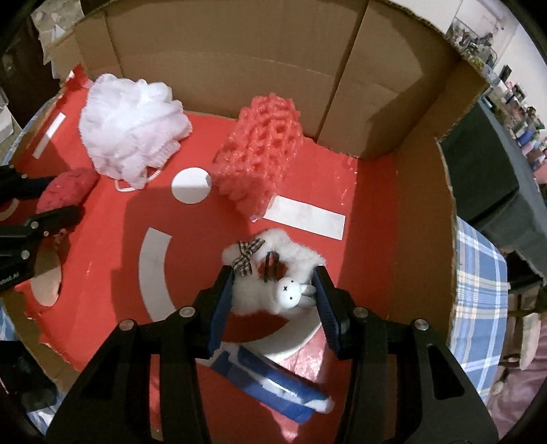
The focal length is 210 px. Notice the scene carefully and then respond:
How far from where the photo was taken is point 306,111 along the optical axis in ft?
0.501

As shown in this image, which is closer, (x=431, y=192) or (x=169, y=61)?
(x=431, y=192)

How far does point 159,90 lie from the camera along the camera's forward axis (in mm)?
122

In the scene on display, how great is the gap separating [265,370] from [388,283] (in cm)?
9.2

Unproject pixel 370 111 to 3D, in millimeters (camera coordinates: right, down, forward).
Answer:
(74, -80, 132)

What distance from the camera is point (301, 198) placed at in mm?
160

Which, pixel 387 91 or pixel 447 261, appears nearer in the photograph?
pixel 447 261

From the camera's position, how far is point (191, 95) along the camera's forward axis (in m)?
0.163

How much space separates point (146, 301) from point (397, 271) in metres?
0.164

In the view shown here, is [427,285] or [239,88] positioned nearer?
[427,285]

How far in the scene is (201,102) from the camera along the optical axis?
0.557 ft

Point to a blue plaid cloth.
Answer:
(479, 290)

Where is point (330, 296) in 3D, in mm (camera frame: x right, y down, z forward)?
(26, 35, 87)

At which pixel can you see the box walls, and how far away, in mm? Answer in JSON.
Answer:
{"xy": [222, 58], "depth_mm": 123}

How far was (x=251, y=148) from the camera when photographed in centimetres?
11.6

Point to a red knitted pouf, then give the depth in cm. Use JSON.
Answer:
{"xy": [263, 150], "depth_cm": 11.7}

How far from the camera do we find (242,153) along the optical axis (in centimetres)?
11.7

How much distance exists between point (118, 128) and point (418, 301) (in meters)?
0.201

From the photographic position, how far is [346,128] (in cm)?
15.5

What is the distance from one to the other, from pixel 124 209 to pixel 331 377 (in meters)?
0.196

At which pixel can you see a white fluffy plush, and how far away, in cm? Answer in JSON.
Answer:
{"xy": [274, 273], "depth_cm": 11.9}

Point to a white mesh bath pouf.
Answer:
(132,126)
